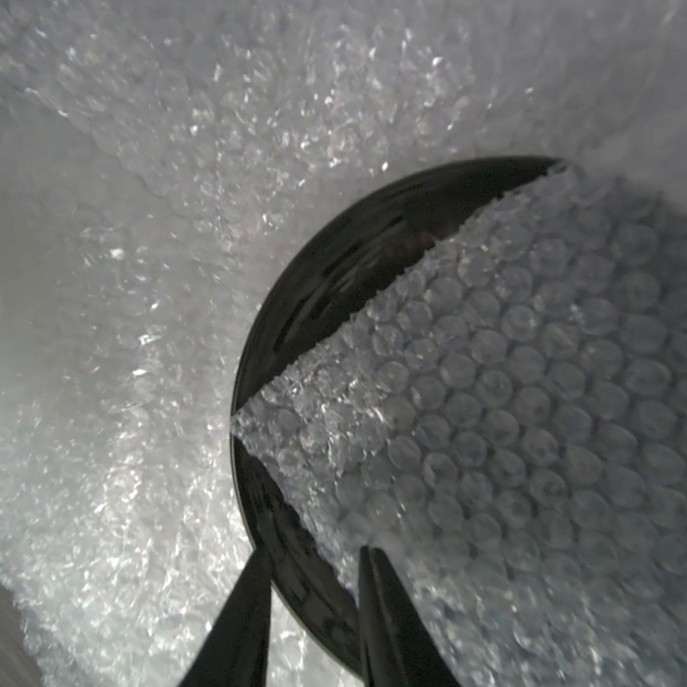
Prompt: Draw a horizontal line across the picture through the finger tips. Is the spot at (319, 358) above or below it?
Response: Above.

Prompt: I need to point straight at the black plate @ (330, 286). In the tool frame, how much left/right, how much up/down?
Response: 1 mm to the left / 49 mm up.

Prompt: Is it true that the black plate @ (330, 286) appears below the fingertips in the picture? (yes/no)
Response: No.

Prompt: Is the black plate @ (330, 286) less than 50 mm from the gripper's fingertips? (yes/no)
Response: No.

